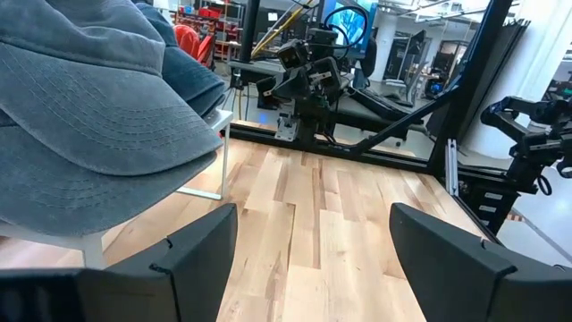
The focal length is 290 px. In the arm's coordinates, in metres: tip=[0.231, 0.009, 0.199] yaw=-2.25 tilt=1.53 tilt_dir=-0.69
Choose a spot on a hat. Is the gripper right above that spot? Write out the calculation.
Hat: at (195, 83)
Spot straight below the gripper: below the picture
Gap right in the picture: about -0.116 m
Gap up in the picture: about 0.236 m
Picture right, in the arm's axes = (cos(yaw), sin(yaw)) = (cos(-2.25), sin(-2.25)) = (-0.628, -0.778)
Picture up, in the arm's axes = (-sin(yaw), cos(yaw)) = (0.778, -0.628)
Move = gap right * picture right + gap up * picture up = -0.116 * (-0.628, -0.778) + 0.236 * (0.778, -0.628) = (0.256, -0.058) m
New position = tip + move = (0.231, 0.009) + (0.256, -0.058) = (0.487, -0.049) m
Distance to move = sqrt(0.256^2 + (-0.058)^2) = 0.262 m
Lined up (within 0.02 m)? 0.262 >= 0.02, so no
